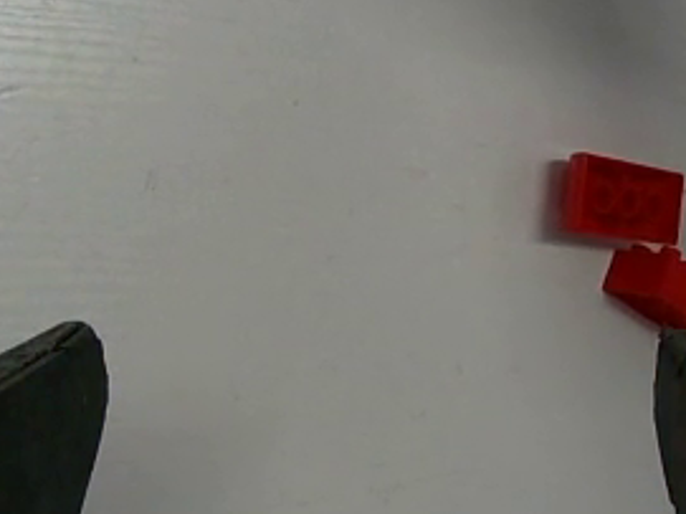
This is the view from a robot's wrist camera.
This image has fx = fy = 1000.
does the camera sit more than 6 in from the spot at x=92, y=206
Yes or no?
yes
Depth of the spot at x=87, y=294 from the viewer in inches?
11.9
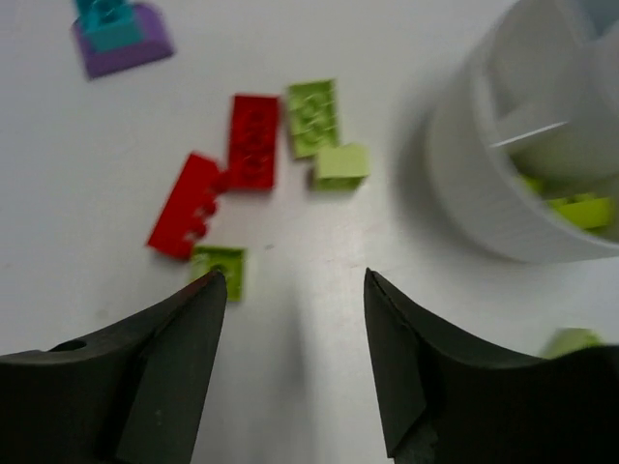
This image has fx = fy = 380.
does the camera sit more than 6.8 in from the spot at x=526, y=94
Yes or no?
yes
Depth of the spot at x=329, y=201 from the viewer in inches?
10.3
